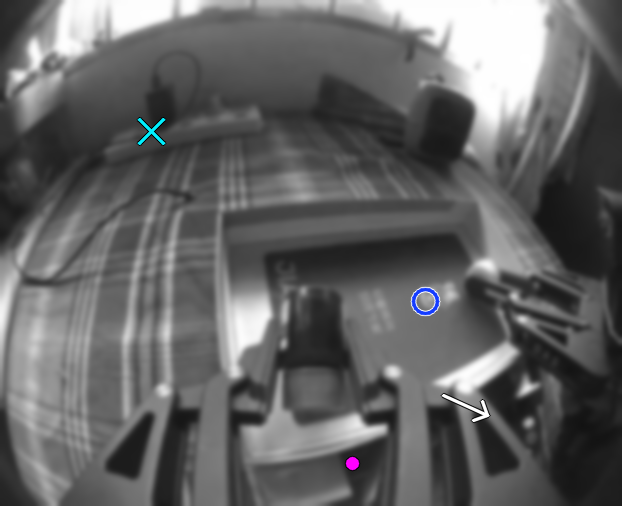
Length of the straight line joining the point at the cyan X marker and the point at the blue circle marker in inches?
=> The distance is about 16.3 inches.
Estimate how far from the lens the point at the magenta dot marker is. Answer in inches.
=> Depth: 3.4 inches.
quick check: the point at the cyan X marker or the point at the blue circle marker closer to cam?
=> the point at the blue circle marker
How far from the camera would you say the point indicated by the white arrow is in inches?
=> Depth: 1.8 inches.
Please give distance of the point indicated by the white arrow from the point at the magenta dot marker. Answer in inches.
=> It comes to 2.9 inches.
